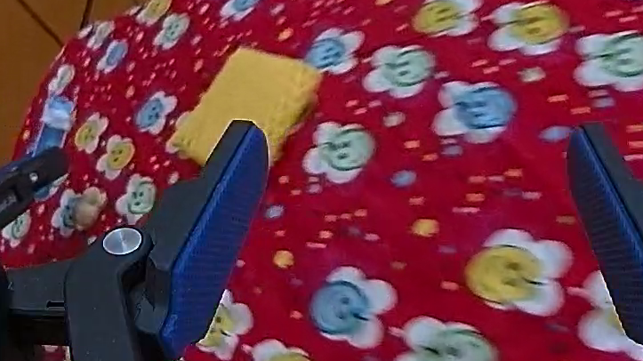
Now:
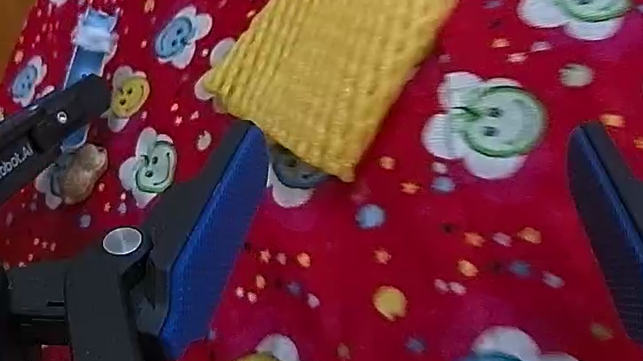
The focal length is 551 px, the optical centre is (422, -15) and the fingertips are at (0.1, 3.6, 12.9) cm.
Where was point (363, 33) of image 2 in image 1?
[271, 101]
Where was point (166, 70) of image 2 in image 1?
[146, 136]
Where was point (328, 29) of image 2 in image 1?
[250, 100]
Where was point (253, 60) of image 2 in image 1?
[203, 123]
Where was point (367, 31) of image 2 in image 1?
[269, 99]
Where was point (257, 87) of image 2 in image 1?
[205, 138]
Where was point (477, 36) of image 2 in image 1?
[338, 100]
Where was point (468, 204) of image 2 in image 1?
[328, 199]
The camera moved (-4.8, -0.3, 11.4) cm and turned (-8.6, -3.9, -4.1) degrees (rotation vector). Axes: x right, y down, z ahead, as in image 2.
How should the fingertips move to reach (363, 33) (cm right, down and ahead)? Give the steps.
Same point in image 1: (271, 101)
Lens distortion: too large to triangulate
Estimated depth ≈ 18.0 cm
Right of the camera = (x − centre x) × depth / focal length = (363 − 422) × 18.0 / 551 = -1.9 cm
Down from the camera = (y − centre y) × depth / focal length = (33 − (-15)) × 18.0 / 551 = 1.6 cm
Offset = (right, down, depth) − fingertips = (-1.9, 1.6, 18.0) − (0.1, 3.6, 12.9) = (-2.0, -2.0, 5.1) cm
Between the fingers? no
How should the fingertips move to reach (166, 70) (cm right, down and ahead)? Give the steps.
Same point in image 1: (146, 136)
Lens distortion: too large to triangulate
Estimated depth ≈ 24.3 cm
Right of the camera ≈ -12.3 cm
Down from the camera ≈ 4.1 cm
Offset = (right, down, depth) − fingertips = (-12.3, 4.1, 24.3) − (0.1, 3.6, 12.9) = (-12.4, 0.5, 11.4) cm
Between the fingers? no
